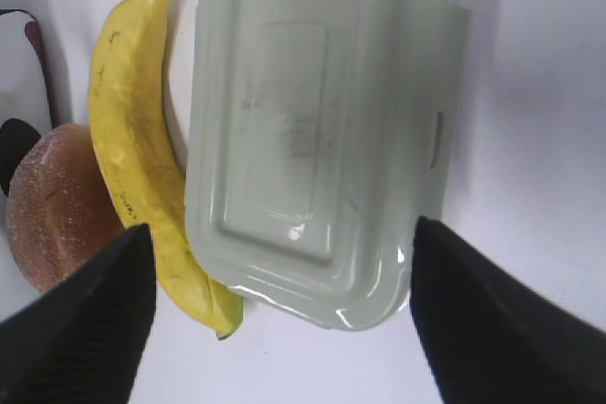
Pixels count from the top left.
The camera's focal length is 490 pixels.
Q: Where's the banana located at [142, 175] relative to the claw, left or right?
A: Left.
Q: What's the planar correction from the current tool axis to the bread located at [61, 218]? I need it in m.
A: 0.114 m left; 0.067 m down.
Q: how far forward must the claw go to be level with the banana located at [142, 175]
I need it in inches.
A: 5.2 in.
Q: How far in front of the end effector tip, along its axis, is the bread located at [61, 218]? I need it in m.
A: 0.127 m.
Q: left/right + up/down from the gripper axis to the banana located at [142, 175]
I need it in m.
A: 0.071 m left; 0.044 m down.
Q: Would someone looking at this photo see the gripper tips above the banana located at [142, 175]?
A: No.
